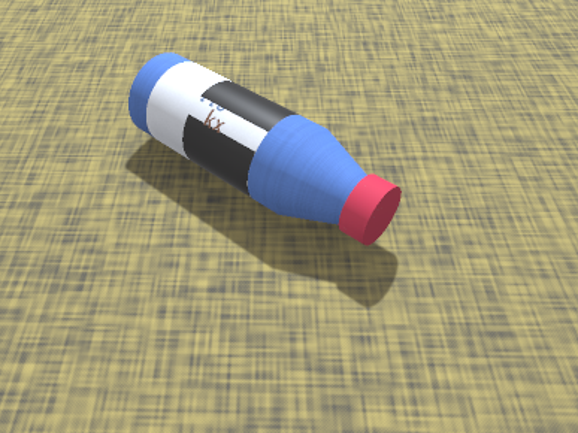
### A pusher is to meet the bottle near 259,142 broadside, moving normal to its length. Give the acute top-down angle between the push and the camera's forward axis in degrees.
39 deg

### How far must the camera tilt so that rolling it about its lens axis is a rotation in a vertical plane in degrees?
46 deg

